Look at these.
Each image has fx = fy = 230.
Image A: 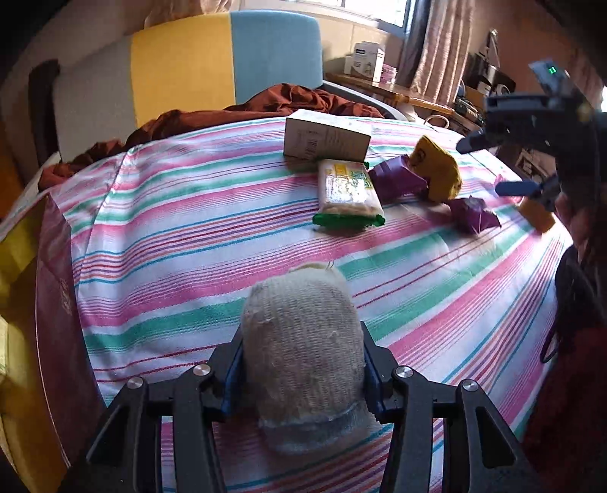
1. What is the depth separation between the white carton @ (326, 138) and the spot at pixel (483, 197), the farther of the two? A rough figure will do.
The spot at pixel (483, 197) is 4 centimetres farther back.
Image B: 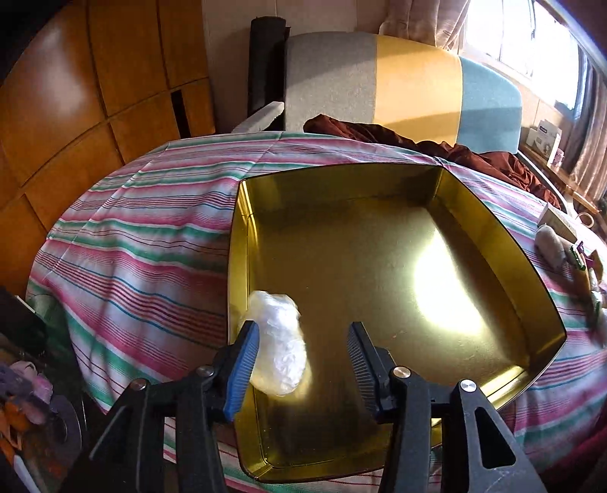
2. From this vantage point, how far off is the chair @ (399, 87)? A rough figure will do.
The depth is 67 centimetres.
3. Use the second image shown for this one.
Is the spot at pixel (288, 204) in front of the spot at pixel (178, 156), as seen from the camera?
yes
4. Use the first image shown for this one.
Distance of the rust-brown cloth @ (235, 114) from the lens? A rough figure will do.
Approximately 35 centimetres.
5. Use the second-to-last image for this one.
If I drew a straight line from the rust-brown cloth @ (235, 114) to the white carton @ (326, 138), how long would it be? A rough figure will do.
It's about 23 centimetres.
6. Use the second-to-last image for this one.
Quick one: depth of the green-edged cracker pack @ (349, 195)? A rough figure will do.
18 centimetres from the camera.
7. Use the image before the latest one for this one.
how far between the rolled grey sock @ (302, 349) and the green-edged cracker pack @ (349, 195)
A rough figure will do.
The distance is about 14 centimetres.
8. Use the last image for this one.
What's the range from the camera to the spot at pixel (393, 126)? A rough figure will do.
Estimated at 78 centimetres.
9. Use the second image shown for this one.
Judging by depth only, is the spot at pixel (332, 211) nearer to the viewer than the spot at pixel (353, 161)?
yes
